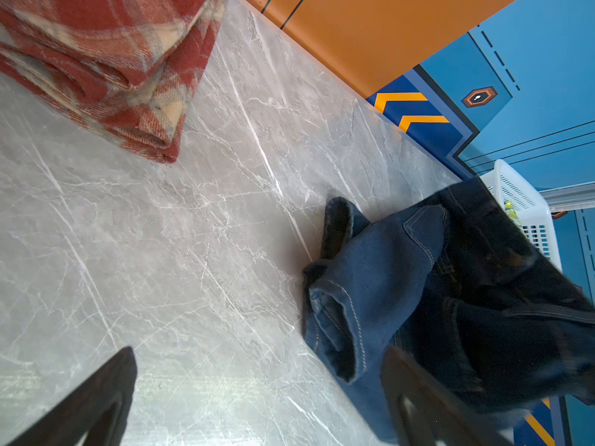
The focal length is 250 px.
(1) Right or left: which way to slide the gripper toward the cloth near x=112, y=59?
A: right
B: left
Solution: B
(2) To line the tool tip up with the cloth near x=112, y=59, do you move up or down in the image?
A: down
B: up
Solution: B
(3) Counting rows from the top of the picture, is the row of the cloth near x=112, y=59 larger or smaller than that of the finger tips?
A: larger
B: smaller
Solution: B
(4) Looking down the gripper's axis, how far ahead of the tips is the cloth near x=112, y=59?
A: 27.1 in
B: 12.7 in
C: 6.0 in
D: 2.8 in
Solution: C
